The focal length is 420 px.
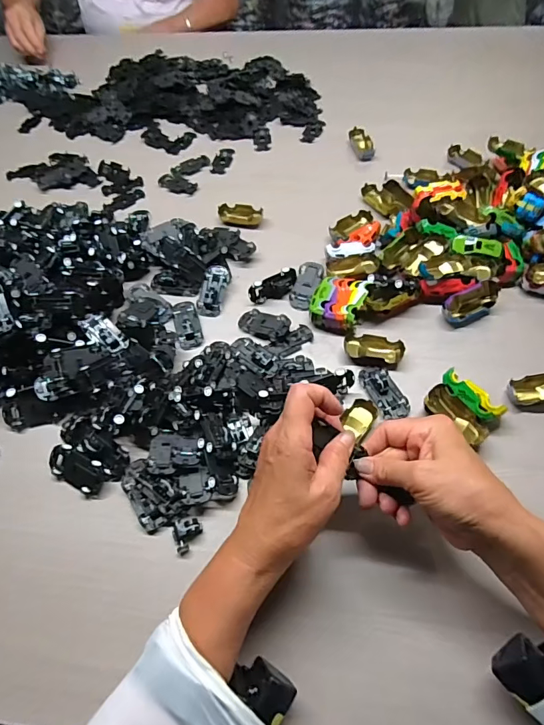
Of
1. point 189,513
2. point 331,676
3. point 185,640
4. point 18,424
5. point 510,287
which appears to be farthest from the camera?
point 510,287

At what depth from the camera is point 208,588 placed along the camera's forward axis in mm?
299

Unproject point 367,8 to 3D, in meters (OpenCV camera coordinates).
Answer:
(0.415, -1.539, 1.850)

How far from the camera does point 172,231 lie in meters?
0.58

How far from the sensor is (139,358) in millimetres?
469

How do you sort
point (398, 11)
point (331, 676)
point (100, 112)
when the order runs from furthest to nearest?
point (398, 11) → point (100, 112) → point (331, 676)

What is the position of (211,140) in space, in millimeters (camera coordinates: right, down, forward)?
(-103, -382, 729)

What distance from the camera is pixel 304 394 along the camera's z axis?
31.9 cm

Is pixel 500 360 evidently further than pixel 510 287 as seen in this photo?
No

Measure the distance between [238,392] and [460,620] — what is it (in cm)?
27.4

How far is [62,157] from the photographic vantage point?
0.73m

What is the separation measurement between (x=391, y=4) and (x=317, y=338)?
2.03m

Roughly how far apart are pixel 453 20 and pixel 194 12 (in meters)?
1.18

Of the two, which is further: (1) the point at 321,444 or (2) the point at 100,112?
(2) the point at 100,112

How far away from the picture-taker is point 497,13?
157.0 cm

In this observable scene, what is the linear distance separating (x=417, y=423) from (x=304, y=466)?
104mm

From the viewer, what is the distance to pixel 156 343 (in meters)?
0.48

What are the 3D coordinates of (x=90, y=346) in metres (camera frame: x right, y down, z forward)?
(-0.196, -0.017, 0.457)

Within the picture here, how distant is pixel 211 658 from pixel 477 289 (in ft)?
1.49

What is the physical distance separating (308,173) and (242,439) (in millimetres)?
470

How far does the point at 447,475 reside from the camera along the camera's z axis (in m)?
0.29

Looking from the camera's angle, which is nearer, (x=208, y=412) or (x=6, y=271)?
(x=208, y=412)

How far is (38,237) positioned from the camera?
55.8 cm
